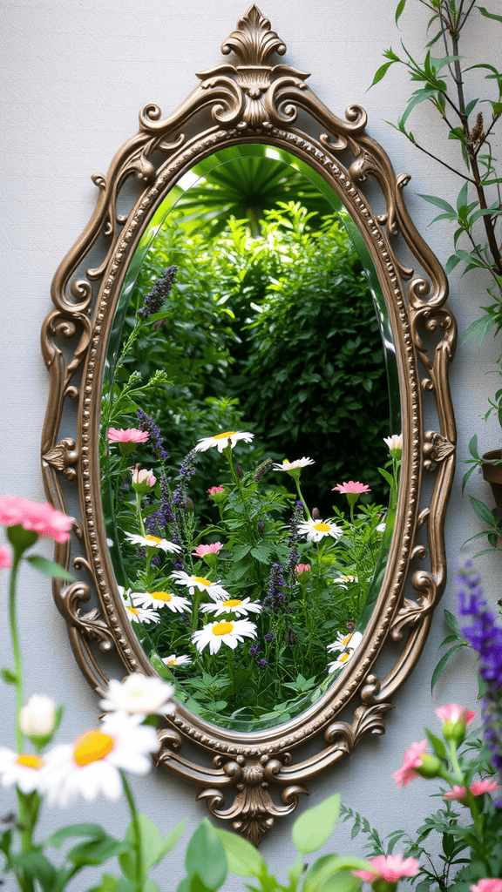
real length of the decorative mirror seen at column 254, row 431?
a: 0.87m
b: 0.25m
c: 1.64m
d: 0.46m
a
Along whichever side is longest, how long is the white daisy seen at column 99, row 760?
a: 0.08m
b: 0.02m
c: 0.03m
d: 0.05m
a
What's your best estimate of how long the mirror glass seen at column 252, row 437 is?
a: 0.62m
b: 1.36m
a
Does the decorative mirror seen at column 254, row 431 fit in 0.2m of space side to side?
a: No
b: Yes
a
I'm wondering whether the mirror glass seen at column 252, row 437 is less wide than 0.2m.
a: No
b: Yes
a
